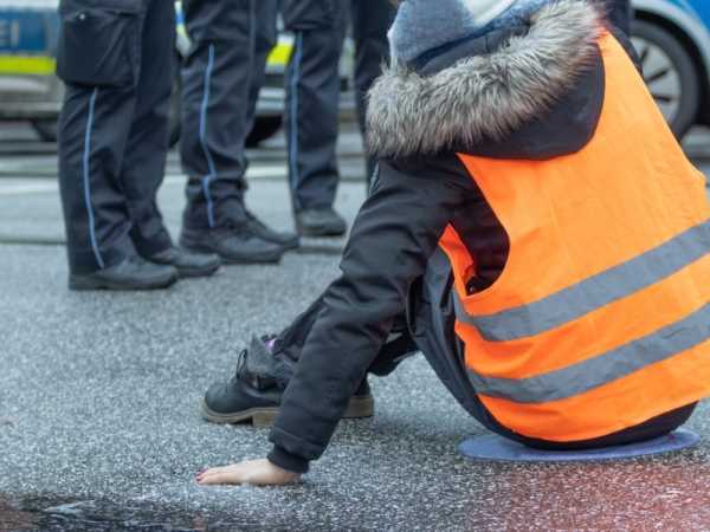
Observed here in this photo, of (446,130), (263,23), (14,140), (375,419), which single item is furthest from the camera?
(14,140)

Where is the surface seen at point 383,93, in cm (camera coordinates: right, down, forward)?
(5, -28, 529)

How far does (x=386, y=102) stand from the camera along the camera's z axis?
526 centimetres

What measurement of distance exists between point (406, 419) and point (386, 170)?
1.25 meters

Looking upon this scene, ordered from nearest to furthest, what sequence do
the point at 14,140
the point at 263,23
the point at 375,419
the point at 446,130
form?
1. the point at 446,130
2. the point at 375,419
3. the point at 263,23
4. the point at 14,140

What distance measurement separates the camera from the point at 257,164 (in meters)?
17.7

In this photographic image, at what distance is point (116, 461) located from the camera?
5785 mm

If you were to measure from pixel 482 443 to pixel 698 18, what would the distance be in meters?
10.2

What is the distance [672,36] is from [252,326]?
26.3 feet

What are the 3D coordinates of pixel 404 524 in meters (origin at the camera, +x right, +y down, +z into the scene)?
(0.08, 0.40, 5.01)

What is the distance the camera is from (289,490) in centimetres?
537

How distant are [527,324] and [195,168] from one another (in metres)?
5.16

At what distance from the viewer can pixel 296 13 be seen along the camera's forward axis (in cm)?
1116

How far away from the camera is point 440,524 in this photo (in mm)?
5004

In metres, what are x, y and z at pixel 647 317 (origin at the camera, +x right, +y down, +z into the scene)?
(0.47, 0.08, 5.28)

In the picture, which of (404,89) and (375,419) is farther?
(375,419)

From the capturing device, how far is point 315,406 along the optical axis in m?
5.21

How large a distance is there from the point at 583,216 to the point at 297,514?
656 millimetres

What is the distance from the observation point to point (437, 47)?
523cm

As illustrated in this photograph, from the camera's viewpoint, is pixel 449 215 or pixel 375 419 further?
pixel 375 419

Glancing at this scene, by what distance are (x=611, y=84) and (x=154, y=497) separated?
3.29ft

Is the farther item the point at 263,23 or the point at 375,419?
the point at 263,23

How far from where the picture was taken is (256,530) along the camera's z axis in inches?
196
